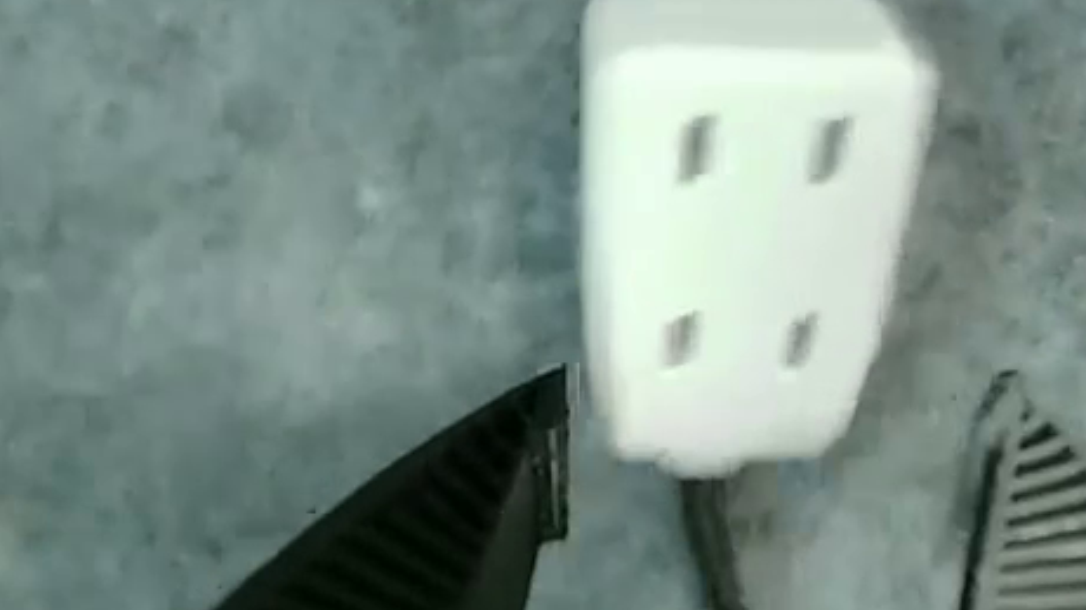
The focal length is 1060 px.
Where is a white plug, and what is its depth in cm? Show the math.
Pixel: (755, 114)
Opposite edges: (583, 228), (903, 228)
Apparent span = 903 - 583 = 320 px
True span: about 3.1 cm
Depth = focal length * true span / apparent span = 1060 * 3.1 / 320 = 10.3 cm
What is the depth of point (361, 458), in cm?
13.5
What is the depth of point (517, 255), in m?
0.12
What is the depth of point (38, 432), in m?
0.13
